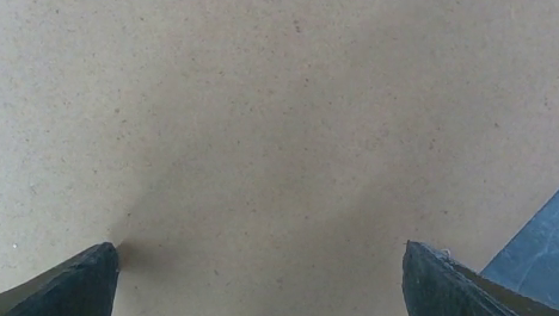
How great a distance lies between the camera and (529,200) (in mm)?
171

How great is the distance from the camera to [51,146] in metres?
0.16

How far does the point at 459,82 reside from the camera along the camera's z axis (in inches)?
6.69

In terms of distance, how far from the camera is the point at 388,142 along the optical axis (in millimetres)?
168

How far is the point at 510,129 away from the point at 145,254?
125mm

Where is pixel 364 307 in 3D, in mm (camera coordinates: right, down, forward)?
(28, 50, 171)

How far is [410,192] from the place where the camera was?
169mm

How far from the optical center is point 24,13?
15.9 centimetres

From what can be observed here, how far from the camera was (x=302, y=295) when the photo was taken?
6.59 inches

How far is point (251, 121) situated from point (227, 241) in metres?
0.04

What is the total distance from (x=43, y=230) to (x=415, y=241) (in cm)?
11.9

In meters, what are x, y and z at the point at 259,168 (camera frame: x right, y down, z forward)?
(-0.006, 0.004, 0.162)

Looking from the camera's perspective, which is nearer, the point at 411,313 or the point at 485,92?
the point at 411,313

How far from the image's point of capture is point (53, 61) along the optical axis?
158 mm

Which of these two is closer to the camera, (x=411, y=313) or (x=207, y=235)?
(x=411, y=313)

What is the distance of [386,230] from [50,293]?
106 millimetres

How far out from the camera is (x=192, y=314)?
0.535 ft

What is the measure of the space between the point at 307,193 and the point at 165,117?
0.05 m

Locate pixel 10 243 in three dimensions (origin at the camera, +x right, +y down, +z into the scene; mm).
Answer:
(-85, 27, 157)

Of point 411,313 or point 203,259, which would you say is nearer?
point 411,313

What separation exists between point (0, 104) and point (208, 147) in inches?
2.59
